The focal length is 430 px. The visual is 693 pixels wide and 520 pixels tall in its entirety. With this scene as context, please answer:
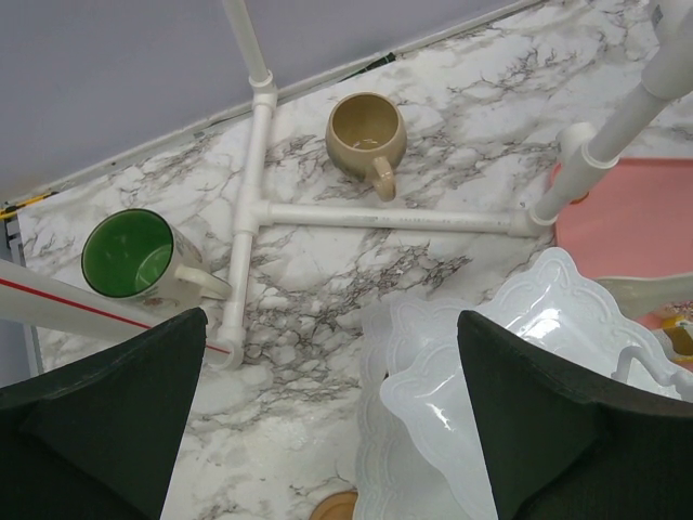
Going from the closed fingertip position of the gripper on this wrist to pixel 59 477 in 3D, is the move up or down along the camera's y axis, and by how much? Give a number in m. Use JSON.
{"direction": "down", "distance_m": 0.019}

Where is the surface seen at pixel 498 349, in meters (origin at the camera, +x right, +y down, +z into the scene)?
(0.038, 0.022, 0.109)

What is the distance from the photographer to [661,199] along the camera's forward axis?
53.9 cm

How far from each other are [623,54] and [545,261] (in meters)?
0.542

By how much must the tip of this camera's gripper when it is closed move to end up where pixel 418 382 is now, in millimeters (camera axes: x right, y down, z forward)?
(46, 48, 93)

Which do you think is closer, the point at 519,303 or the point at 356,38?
the point at 519,303

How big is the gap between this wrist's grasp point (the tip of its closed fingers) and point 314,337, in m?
0.377

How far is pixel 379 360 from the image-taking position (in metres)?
0.505

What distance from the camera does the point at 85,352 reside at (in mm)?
531

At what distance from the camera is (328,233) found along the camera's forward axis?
0.559m

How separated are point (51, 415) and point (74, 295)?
183mm

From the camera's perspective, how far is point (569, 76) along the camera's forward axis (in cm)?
60.9

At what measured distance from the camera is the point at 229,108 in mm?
634

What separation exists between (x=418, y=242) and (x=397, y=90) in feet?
0.787

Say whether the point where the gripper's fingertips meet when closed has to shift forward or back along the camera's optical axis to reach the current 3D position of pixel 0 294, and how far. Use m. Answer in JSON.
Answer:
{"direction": "forward", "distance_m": 0.034}

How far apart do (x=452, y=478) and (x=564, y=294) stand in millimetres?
128

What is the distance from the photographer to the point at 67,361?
0.530 m

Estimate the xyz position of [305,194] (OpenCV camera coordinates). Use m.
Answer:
(-0.060, -0.096, 0.579)

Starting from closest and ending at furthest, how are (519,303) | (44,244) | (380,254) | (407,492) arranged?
(519,303) → (407,492) → (380,254) → (44,244)

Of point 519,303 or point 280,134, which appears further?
point 280,134

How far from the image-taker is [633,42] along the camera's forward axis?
2.030 ft

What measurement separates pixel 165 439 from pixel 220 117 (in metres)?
0.601

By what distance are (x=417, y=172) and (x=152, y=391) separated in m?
0.515

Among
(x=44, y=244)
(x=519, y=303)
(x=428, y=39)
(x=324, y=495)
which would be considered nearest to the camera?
(x=519, y=303)

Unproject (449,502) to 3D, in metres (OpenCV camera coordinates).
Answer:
(0.078, 0.184, 0.327)

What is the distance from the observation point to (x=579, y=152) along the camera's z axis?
1.236 feet
